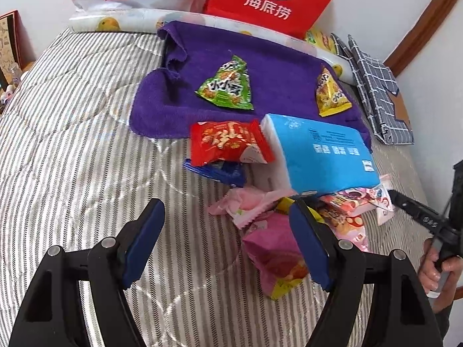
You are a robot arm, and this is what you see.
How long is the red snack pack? Approximately 70 mm.
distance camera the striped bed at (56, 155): Approximately 157 mm.
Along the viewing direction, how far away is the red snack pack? Approximately 172 mm.
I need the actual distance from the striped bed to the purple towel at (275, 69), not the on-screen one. Approximately 362 mm.
